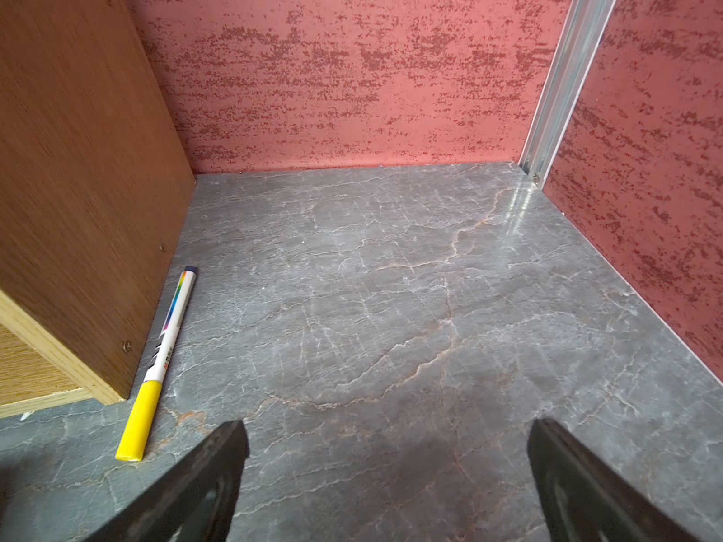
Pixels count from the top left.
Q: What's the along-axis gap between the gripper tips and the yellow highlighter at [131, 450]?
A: around 40 mm
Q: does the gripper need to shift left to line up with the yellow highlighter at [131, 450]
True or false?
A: true
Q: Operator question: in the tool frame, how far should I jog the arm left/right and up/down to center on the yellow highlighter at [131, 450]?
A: 136 mm to the left, then 67 mm down
